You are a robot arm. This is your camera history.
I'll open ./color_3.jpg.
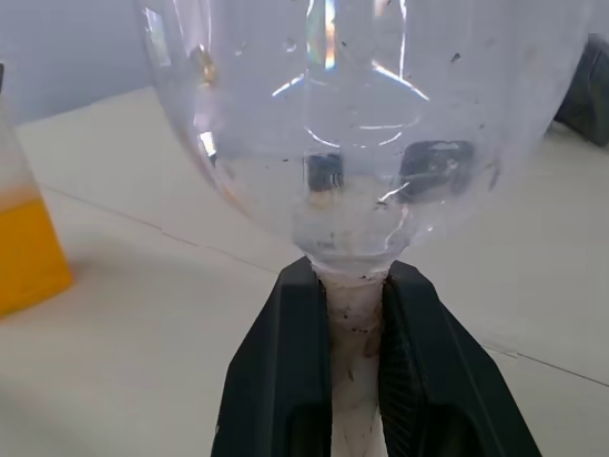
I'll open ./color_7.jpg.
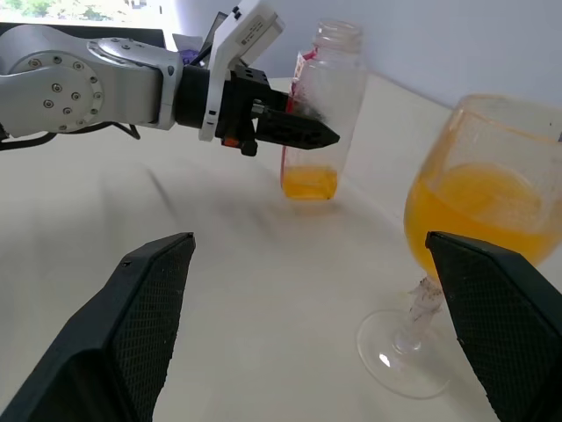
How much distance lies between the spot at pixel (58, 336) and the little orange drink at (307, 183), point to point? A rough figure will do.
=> 30 cm
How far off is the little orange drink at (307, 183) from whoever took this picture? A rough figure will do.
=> 34 cm
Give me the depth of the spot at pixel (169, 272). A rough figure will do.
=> 8 cm
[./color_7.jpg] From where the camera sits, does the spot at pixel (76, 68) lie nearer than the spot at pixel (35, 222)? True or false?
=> true
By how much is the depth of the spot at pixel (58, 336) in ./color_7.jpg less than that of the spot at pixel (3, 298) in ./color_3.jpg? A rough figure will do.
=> 18 cm
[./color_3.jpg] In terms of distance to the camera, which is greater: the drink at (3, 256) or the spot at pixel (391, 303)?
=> the drink at (3, 256)
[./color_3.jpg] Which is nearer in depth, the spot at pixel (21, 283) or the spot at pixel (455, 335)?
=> the spot at pixel (455, 335)
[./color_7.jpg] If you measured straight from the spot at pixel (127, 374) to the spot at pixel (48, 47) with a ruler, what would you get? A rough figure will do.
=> 24 cm
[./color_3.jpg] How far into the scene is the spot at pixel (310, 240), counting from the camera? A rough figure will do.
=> 7 cm
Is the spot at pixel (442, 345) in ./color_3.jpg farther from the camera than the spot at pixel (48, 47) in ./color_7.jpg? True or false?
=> false
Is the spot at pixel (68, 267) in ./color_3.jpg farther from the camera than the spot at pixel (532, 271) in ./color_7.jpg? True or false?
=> true
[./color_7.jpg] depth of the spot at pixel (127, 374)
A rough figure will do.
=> 6 cm
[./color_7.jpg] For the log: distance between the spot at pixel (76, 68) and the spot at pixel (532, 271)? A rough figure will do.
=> 26 cm
